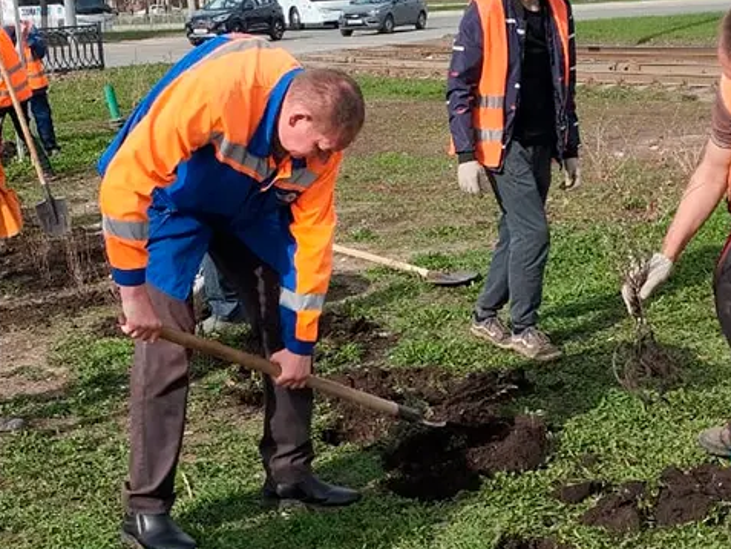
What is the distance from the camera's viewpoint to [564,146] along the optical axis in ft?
17.1

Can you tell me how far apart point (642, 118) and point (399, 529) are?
9.77m

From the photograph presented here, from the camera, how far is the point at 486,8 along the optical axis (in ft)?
16.2

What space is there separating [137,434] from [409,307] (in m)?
2.81

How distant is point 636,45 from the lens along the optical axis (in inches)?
783

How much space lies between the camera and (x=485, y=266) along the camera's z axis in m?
6.91

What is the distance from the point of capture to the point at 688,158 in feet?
30.8

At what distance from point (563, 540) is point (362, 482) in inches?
32.7

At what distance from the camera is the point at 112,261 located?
3.14m

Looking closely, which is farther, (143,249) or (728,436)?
(728,436)

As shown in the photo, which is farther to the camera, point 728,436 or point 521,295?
point 521,295

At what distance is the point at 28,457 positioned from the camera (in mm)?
4390

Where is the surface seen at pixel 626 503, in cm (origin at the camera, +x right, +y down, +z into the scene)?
(87, 77, 378)

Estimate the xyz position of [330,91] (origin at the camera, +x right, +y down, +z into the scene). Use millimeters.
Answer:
(-99, -516, 3066)

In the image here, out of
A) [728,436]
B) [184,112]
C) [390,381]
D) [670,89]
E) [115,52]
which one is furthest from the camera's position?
[115,52]

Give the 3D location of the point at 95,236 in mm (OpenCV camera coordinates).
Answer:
(-1936, -269, 7774)

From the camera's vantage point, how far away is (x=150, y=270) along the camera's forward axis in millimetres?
3469

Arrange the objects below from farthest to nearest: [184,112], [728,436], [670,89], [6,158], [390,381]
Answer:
[670,89] > [6,158] > [390,381] > [728,436] > [184,112]

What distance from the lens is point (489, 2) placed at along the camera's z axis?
195 inches

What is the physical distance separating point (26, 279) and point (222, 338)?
2.04 m

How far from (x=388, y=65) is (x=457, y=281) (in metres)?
13.8

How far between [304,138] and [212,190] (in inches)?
16.0

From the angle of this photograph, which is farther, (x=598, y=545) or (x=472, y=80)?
(x=472, y=80)
